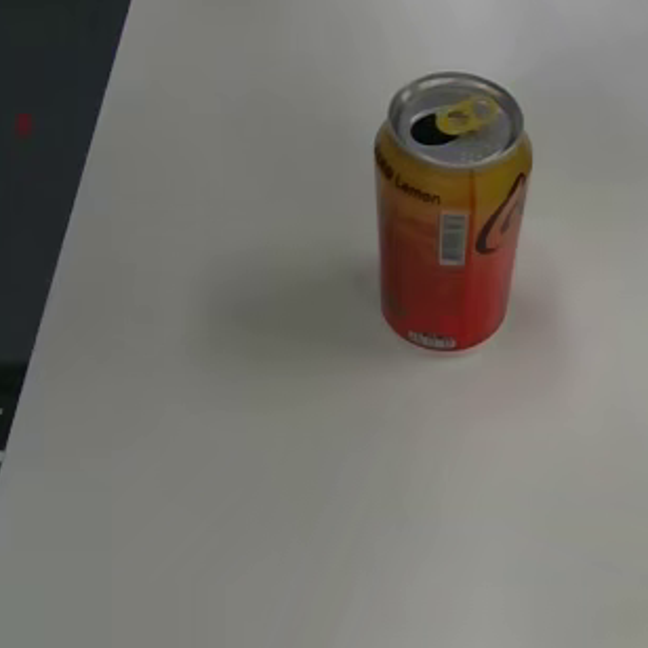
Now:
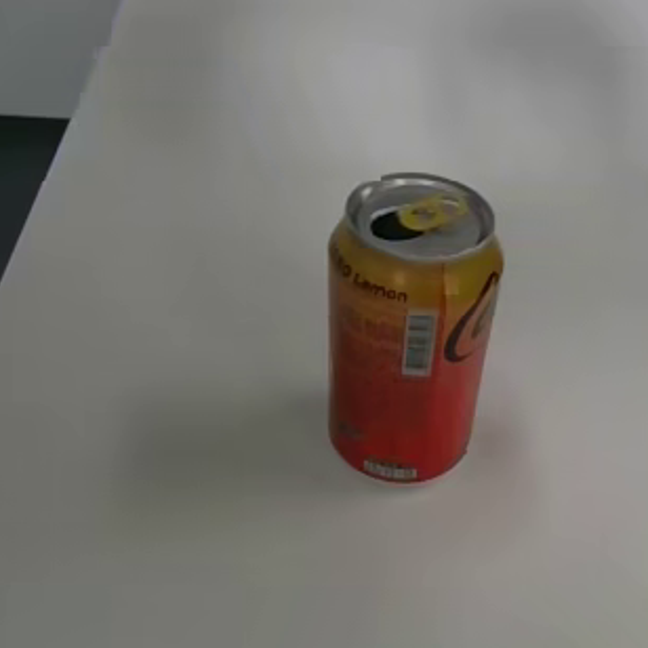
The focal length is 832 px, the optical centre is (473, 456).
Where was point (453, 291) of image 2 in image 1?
[482, 193]
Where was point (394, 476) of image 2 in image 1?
[435, 345]
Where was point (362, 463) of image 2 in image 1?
[407, 333]
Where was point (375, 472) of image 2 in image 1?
[418, 341]
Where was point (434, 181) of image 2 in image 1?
[471, 81]
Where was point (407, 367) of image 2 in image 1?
[443, 258]
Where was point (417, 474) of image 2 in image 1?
[456, 344]
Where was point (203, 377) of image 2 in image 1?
[269, 247]
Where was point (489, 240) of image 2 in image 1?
[517, 143]
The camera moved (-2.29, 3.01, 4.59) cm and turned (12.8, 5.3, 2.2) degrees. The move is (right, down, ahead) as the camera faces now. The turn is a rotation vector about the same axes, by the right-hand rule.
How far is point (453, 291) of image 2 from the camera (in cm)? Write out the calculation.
In image 1: (482, 193)
Lens distortion: small
Corrected for the turn = (482, 193) rotated by (-12.8, -5.3, -2.2) degrees = (400, 388)
Disparity in y = 388 − 291 = 97 px
Pixels from centre = 388 − 456 = -68 px
Depth = (focal length × move down − pixels from centre × move ahead) / disparity = (832 × 3.01 − (-68) × 4.59) / 97 = (2504.32 − (-312.12)) / 97 = 2816.44 / 97 = 29.0 cm
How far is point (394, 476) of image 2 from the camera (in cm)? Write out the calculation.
In image 1: (435, 345)
Lens distortion: small
Corrected for the turn = (435, 345) rotated by (-12.8, -5.3, -2.2) degrees = (357, 535)
Disparity in y = 535 − 476 = 59 px
Pixels from centre = 535 − 456 = 79 px
Depth = (focal length × move down − pixels from centre × move ahead) / disparity = (832 × 3.01 − 79 × 4.59) / 59 = (2504.32 − 362.61) / 59 = 2141.71 / 59 = 36.3 cm
